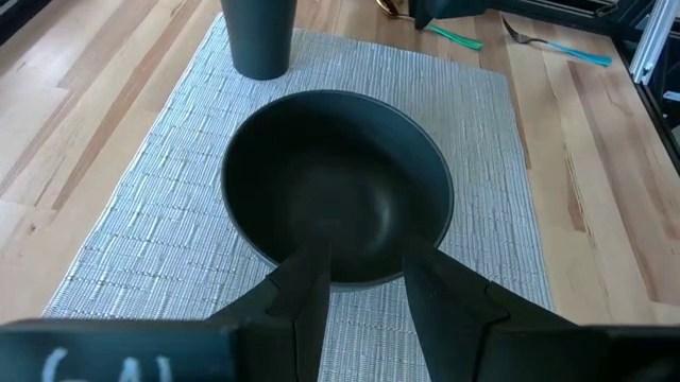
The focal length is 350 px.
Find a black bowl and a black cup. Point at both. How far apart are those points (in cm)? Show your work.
Black bowl: at (336, 175), depth ≈ 29.6 cm
Black cup: at (258, 19), depth ≈ 30.4 cm
Gap in the image plane ≈ 15.6 cm
Depth gap = 30.4 − 29.6 = 0.8 cm
Distance = √(gap in the image plane² + depth gap²) = √(15.6² + 0.8²) = 15.6 cm
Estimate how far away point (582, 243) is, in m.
0.325
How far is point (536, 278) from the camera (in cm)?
29.7
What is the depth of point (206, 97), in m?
0.344
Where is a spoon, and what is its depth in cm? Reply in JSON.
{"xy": [471, 41], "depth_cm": 47.1}
